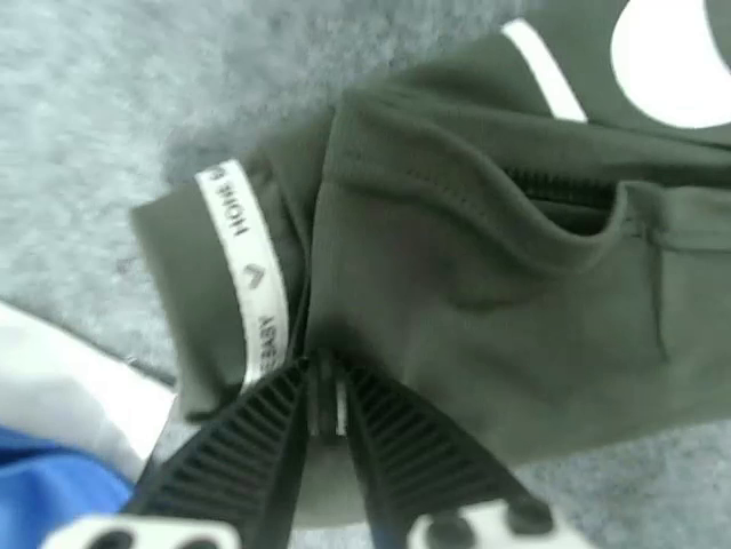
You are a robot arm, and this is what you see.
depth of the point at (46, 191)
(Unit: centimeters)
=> 14.4 cm
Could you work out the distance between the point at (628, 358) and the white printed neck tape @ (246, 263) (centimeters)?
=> 9.7 cm
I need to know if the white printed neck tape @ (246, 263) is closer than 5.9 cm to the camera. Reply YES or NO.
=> NO
